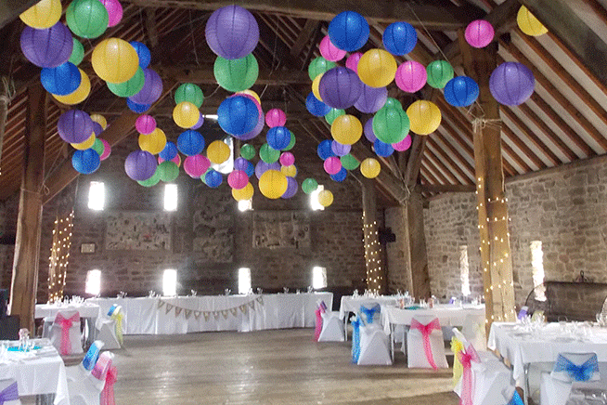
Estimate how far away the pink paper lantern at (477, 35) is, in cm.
493.4
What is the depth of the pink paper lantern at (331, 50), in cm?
559.6
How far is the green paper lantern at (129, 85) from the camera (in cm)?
496.5
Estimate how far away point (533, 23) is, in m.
4.410
